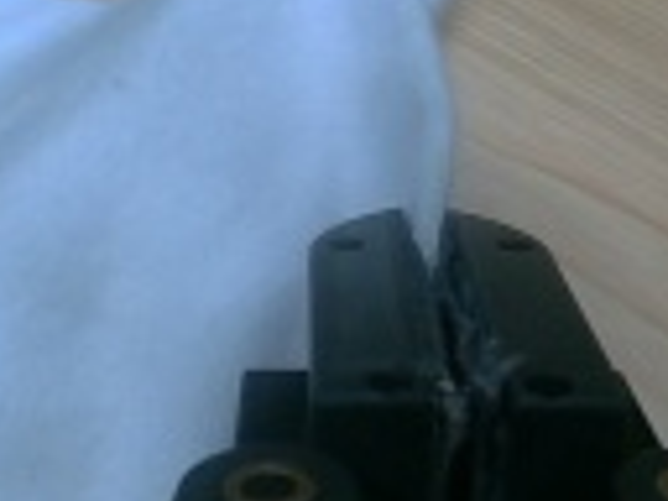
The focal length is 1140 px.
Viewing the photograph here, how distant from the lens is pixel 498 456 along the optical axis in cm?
7.8

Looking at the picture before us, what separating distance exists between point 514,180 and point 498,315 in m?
0.11

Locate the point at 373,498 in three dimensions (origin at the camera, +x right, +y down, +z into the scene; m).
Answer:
(0.003, 0.017, 0.079)

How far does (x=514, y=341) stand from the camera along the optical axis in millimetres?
85

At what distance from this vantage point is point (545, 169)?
19.3 centimetres

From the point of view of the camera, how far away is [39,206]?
0.504ft

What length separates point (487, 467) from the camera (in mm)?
80

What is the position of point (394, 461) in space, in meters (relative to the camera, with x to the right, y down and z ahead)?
(0.004, 0.015, 0.078)

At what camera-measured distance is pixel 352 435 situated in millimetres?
78

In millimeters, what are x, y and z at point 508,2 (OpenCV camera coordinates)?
(32, -45, 210)

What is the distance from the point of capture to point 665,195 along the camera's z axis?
0.19m

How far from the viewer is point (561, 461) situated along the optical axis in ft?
0.25

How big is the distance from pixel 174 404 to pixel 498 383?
0.236 ft

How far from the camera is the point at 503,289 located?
0.307ft
